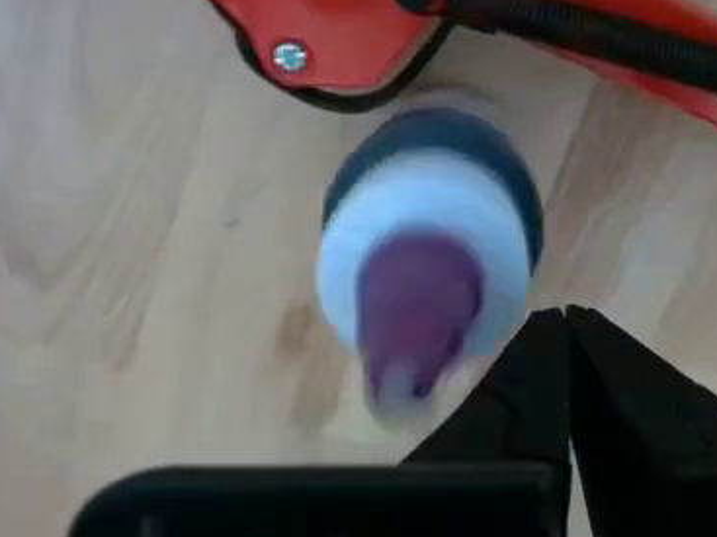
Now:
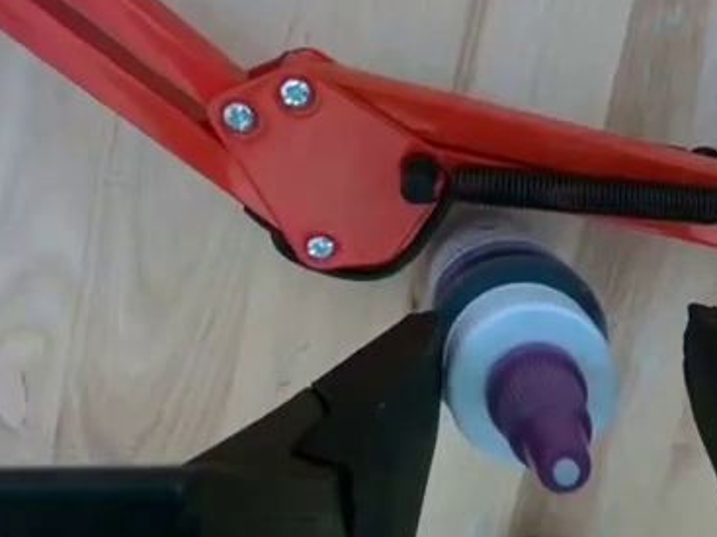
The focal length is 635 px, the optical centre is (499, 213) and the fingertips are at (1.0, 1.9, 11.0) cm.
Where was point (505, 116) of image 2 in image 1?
out of view
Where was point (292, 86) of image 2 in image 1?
out of view
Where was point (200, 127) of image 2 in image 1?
out of view
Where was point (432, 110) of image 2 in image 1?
out of view
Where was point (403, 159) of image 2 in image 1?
out of view
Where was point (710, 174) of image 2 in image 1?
out of view
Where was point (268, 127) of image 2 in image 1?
out of view
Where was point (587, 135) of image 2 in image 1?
out of view
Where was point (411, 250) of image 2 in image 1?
[395, 84]
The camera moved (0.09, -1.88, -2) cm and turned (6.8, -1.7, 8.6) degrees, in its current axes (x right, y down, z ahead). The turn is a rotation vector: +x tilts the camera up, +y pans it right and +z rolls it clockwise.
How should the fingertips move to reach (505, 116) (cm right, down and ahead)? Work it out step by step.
In image 1: out of view, so can't triangulate
Estimated depth ≈ 15.0 cm
Right of the camera = (x − centre x) × depth / focal length = (505 − 499) × 15.0 / 635 = 0.1 cm
Down from the camera = (y − centre y) × depth / focal length = (116 − 213) × 15.0 / 635 = -2.3 cm
Offset = (right, down, depth) − fingertips = (0.1, -2.3, 15.0) − (1.0, 1.9, 11.0) = (-0.9, -4.2, 4.0) cm
Would the fingertips close on that exact spot? no
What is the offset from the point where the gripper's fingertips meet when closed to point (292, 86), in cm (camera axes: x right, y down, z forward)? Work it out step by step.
In image 1: out of view, so can't triangulate
Estimated depth ≈ 13.7 cm
Right of the camera = (x − centre x) × depth / focal length = (292 − 499) × 13.7 / 635 = -4.5 cm
Down from the camera = (y − centre y) × depth / focal length = (86 − 213) × 13.7 / 635 = -2.7 cm
Offset = (right, down, depth) − fingertips = (-4.5, -2.7, 13.7) − (1.0, 1.9, 11.0) = (-5.5, -4.6, 2.7) cm
Would the fingertips close on that exact spot? no
